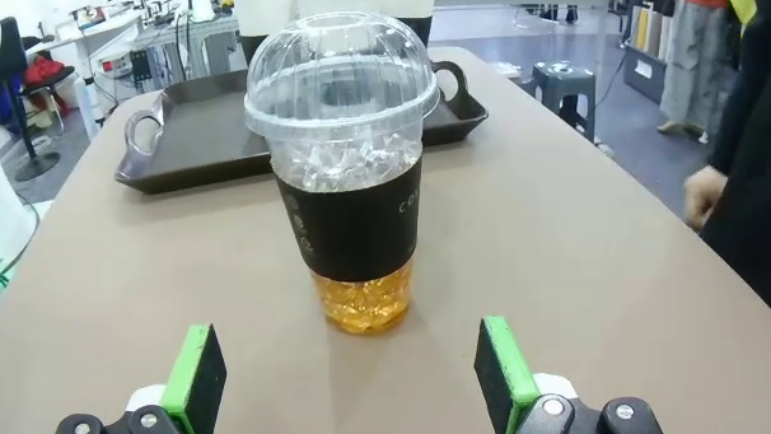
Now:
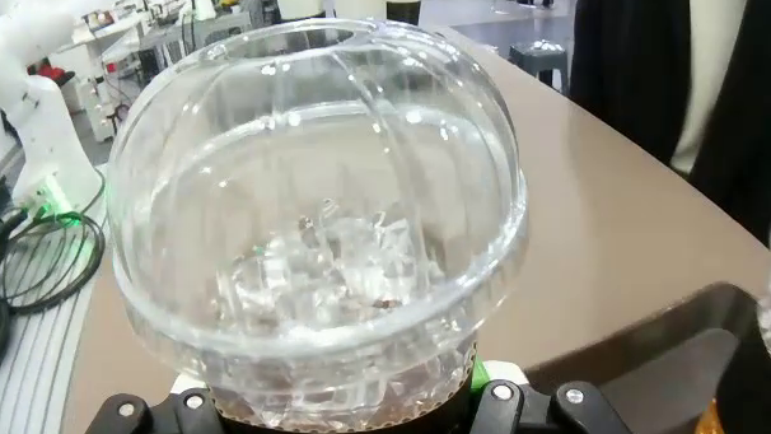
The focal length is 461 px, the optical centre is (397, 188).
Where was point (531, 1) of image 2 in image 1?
[554, 17]
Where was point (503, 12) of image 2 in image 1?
[524, 26]
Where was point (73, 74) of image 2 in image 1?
[72, 69]
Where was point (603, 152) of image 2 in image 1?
[699, 296]
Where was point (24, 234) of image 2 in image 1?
out of view
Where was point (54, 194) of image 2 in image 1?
out of view
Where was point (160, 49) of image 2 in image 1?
[154, 50]
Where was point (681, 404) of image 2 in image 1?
out of view
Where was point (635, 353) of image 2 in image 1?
out of view
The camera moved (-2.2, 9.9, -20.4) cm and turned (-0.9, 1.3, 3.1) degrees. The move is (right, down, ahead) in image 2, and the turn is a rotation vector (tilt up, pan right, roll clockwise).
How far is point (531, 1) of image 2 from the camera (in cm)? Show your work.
Same point in image 1: (554, 17)
Lens distortion: too large to triangulate
Depth ≈ 486.6 cm
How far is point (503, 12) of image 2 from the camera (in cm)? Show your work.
Same point in image 1: (524, 26)
Lens distortion: too large to triangulate
Depth ≈ 467.2 cm
